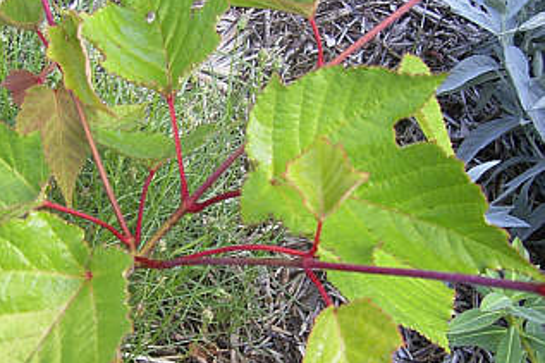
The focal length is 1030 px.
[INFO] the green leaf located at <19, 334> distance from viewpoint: 394mm.
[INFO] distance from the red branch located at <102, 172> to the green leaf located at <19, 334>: 82mm.
